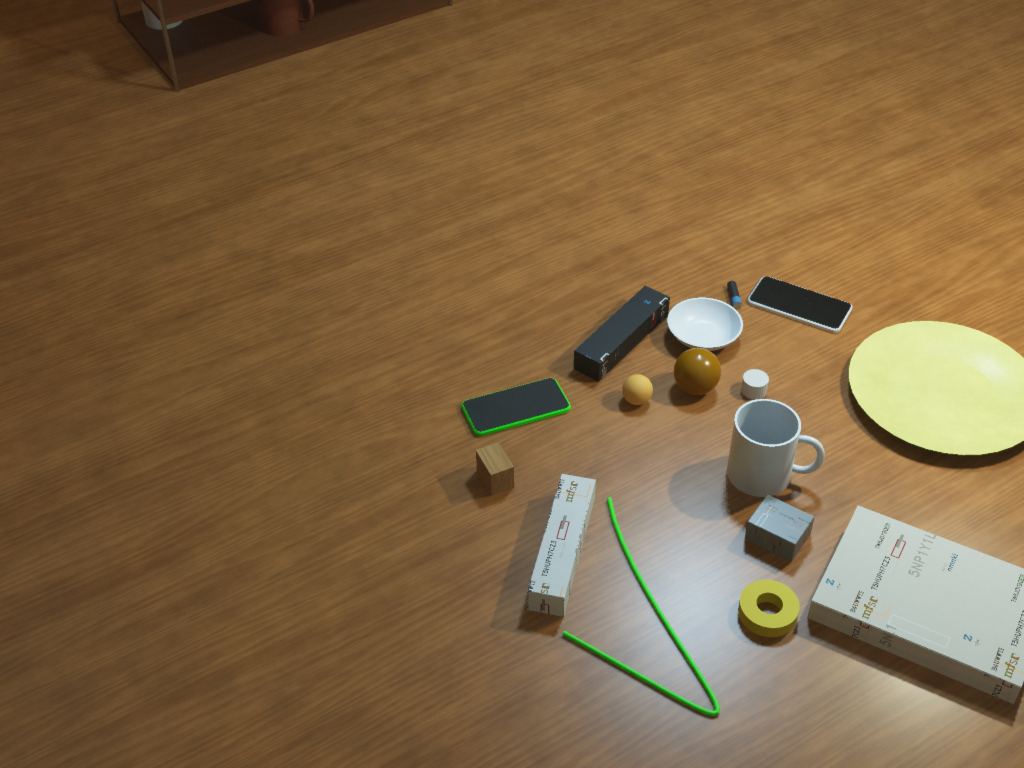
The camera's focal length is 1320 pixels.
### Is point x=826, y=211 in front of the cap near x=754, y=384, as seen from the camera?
No

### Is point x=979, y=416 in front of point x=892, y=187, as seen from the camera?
Yes

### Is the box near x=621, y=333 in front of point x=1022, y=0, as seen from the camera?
Yes

